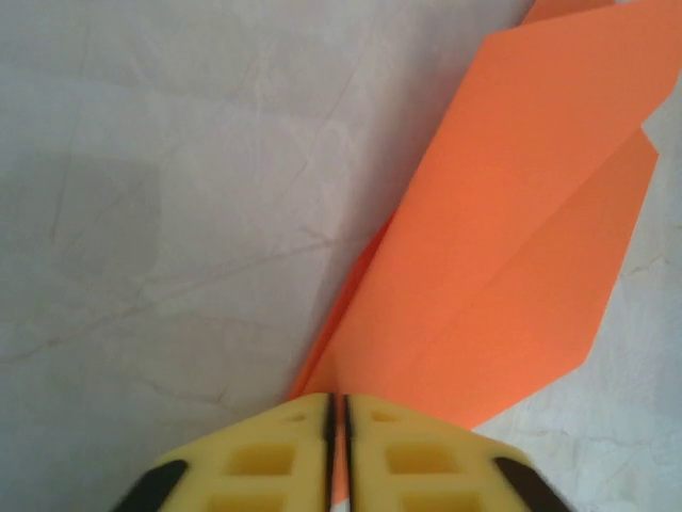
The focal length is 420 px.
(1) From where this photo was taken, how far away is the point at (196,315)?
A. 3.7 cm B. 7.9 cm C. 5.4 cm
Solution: B
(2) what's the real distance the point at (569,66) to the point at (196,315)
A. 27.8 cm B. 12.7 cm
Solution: B
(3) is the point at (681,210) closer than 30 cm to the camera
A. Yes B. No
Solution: A
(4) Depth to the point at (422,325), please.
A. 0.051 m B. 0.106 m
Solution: B
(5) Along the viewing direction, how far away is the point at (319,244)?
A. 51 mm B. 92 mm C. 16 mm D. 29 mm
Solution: B
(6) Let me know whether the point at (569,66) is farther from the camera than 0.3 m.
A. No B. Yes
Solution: A
